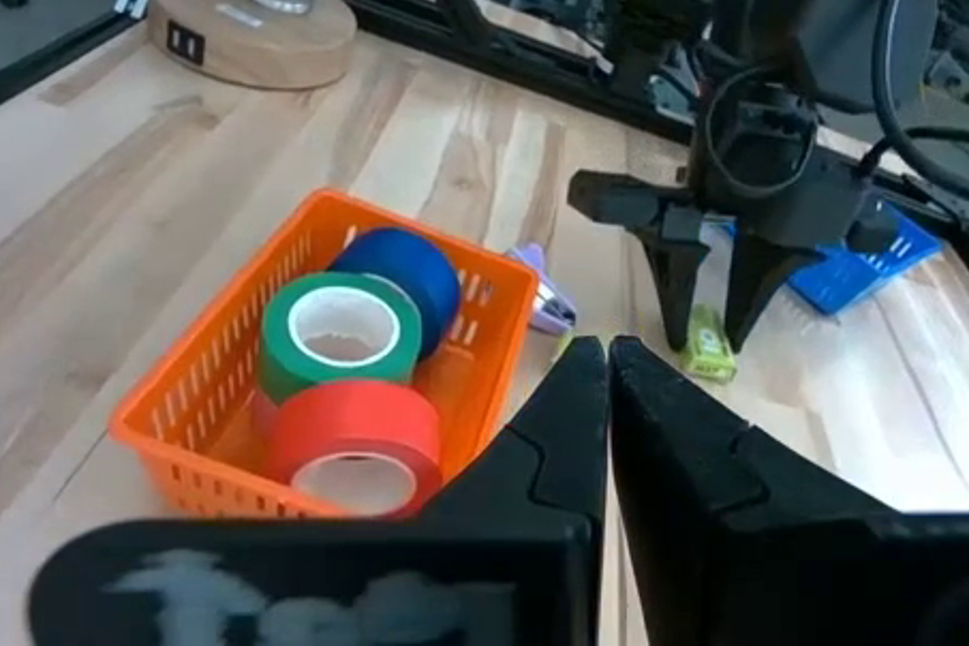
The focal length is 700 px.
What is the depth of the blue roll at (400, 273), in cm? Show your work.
Actual size: about 5.7 cm
Endpoints: (361, 234), (452, 324)
Size in the image = sqrt((452 - 361)^2 + (324 - 234)^2) = 128 px
Distance = focal length * actual size / size in the image = 700 * 5.7 / 128 = 31.2 cm
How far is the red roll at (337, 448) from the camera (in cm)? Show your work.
Actual size: about 5.9 cm
Endpoints: (266, 448), (439, 448)
Size in the image = 439 - 266 = 173 px
Distance = focal length * actual size / size in the image = 700 * 5.9 / 173 = 23.9 cm
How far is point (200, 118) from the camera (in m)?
0.42
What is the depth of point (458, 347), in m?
0.35
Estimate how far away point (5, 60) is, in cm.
167.1
